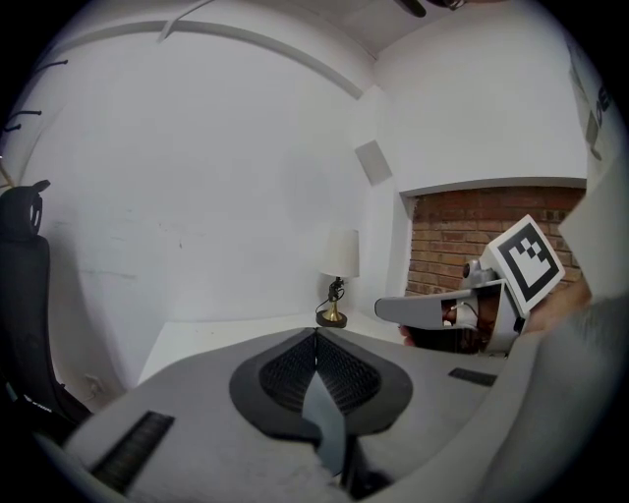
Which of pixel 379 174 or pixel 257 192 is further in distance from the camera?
pixel 379 174

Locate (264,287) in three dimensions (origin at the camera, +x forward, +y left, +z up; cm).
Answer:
(53.8, 19.7, -13.9)

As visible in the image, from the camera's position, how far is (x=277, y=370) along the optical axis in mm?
62

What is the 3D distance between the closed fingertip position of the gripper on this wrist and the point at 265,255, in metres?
0.468

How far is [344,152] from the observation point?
713 millimetres

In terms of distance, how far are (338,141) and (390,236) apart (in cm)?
57.8

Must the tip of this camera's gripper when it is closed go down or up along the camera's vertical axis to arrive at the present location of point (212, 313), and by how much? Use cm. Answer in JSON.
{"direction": "down", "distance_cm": 16.8}

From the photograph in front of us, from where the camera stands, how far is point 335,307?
0.583 m

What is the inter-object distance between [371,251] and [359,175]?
0.447m

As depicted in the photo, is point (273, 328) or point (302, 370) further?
point (273, 328)

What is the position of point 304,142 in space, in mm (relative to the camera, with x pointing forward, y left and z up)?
(584, 56, 491)

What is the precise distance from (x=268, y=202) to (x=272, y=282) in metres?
0.304

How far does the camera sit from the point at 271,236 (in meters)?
0.541

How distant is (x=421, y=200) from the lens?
30.11 inches

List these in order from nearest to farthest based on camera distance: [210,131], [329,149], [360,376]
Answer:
[360,376] < [210,131] < [329,149]

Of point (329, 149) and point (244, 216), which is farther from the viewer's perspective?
point (329, 149)

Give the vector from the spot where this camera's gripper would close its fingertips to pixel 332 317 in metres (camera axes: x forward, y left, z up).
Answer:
(0.454, -0.056, -0.216)

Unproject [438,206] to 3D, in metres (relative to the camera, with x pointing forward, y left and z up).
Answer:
(0.676, -0.686, 0.249)

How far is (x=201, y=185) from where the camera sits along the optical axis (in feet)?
1.298

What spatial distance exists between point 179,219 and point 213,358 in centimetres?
52.0

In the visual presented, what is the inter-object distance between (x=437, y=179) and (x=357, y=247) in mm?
553

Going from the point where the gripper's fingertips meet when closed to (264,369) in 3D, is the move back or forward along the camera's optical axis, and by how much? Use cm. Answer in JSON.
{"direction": "back", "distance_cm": 5.6}

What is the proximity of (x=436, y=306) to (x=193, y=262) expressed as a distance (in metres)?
0.589

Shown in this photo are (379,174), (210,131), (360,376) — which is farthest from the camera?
(379,174)

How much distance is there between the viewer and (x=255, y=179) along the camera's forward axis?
490 mm

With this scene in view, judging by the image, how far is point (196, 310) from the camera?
1.325 feet

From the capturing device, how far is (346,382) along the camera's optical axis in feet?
0.221
